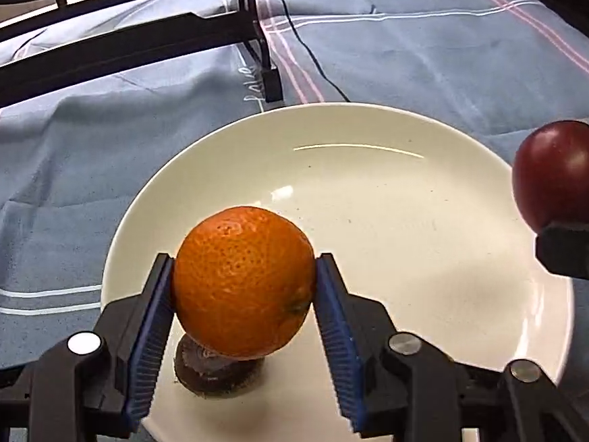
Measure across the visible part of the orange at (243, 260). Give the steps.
True size ≈ 4.3 cm
Opposite edges: (243, 206), (243, 360)
Size in the image = 360 - 206 = 154 px
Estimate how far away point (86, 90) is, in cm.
40.7
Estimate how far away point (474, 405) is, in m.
0.060
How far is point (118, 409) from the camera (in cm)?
6.3
